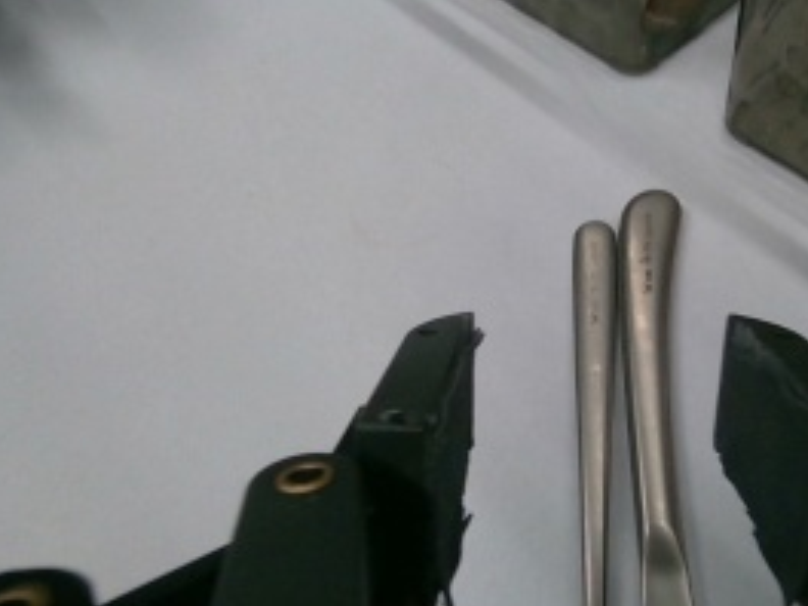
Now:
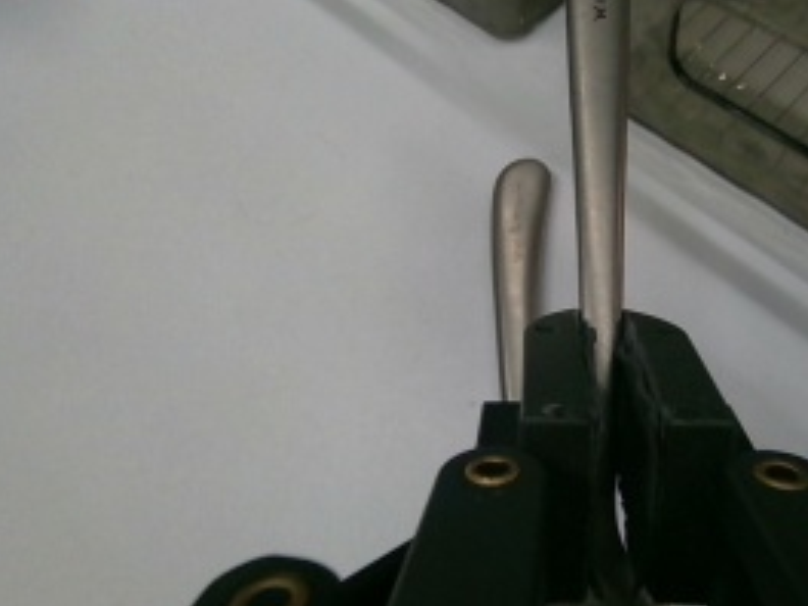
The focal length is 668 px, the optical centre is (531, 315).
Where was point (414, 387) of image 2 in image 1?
[534, 417]
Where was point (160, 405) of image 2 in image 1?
[270, 420]
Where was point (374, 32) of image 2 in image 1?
[497, 64]
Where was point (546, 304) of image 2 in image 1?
[676, 339]
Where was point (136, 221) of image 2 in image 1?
[256, 237]
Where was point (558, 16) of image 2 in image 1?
[685, 53]
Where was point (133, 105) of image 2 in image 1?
[259, 127]
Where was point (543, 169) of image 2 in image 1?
[673, 201]
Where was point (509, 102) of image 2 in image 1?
[634, 135]
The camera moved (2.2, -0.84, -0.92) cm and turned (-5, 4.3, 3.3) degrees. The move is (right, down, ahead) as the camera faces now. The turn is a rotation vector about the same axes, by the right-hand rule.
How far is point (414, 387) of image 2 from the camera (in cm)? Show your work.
In image 1: (534, 417)
Lens distortion: small
With the camera's turn undone = (534, 417) rotated by (5, -4.3, -3.3) degrees = (488, 359)
Parallax in x = 488 - 414 = 74 px
Pixels from centre = 488 - 531 = -43 px
Depth = (focal length · move right - pixels from centre · move ahead) / parallax = (668 · 2.2 - (-43) · (-0.92)) / 74 = (1469.6 - 39.56) / 74 = 1430.04 / 74 = 19.3 cm
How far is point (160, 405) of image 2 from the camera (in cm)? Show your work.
In image 1: (270, 420)
Lens distortion: small
With the camera's turn undone = (270, 420) rotated by (5, -4.3, -3.3) degrees = (219, 380)
Parallax in x = 219 - 160 = 59 px
Pixels from centre = 219 - 531 = -312 px
Depth = (focal length · move right - pixels from centre · move ahead) / parallax = (668 · 2.2 - (-312) · (-0.92)) / 59 = (1469.6 - 287.04) / 59 = 1182.56 / 59 = 20.0 cm
